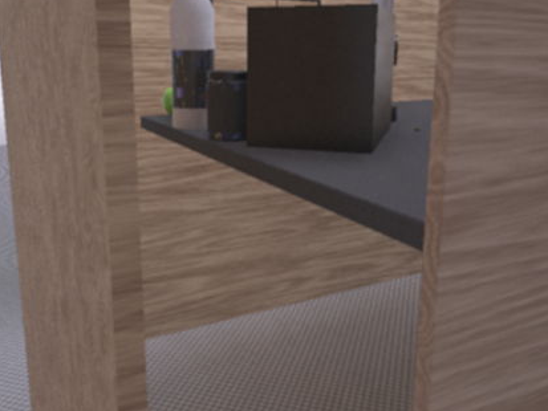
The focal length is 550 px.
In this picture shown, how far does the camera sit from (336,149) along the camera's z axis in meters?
0.853

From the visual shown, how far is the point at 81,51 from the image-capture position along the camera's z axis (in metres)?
0.352

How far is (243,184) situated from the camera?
1745 millimetres

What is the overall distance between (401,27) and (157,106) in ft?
3.012

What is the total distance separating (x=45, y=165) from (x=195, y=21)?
54.4cm

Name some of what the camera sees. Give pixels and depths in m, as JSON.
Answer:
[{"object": "bottle", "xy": [191, 51], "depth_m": 1.040}, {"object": "jar", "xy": [227, 105], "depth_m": 0.917}]

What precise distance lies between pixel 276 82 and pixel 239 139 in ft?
0.442

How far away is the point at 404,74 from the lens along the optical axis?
6.423ft

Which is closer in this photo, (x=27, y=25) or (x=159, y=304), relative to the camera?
(x=27, y=25)

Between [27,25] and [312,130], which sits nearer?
[27,25]

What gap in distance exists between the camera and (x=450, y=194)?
0.483 meters

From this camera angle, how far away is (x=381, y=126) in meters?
0.946

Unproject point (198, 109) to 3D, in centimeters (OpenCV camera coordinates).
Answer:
(-14.9, -19.0, 107.4)

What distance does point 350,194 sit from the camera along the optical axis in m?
0.614

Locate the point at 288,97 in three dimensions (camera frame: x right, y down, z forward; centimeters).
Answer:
(2.3, -16.9, 85.3)

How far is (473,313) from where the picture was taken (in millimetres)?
536

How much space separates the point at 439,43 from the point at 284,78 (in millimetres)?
412
